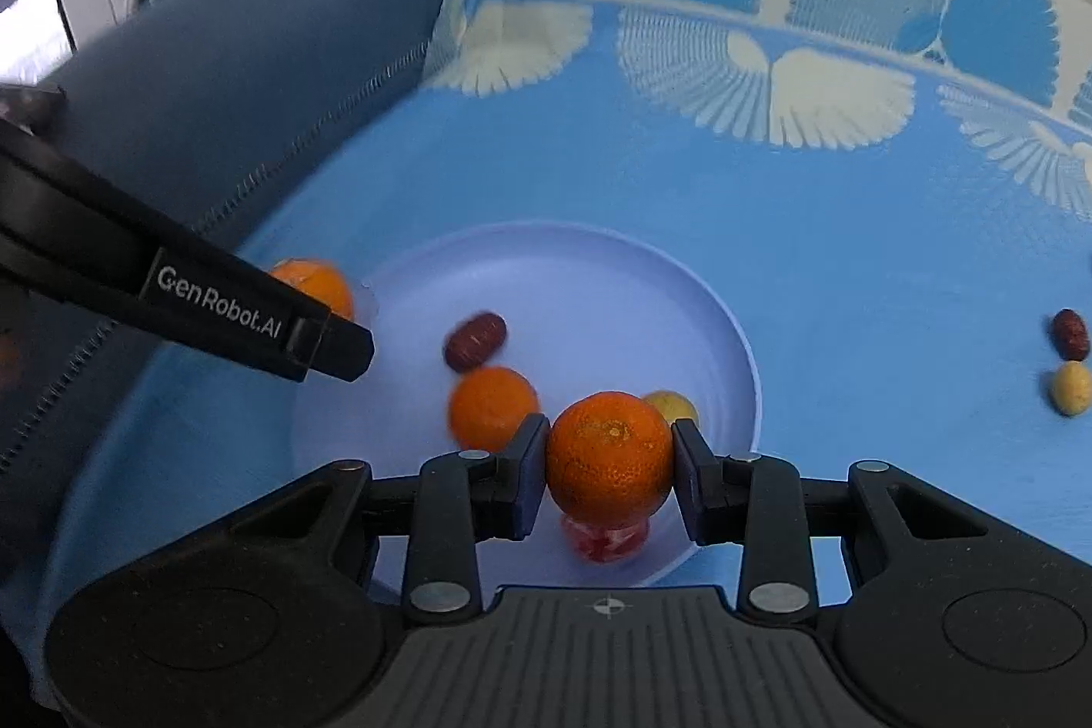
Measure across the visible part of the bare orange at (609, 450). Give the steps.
Real span ≈ 3.2 cm
Endpoints: (609, 392), (609, 528)
Span in pixels = 528 - 392 = 136 px
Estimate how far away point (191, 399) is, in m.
0.241
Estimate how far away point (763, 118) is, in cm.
41.5
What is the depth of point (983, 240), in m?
0.323
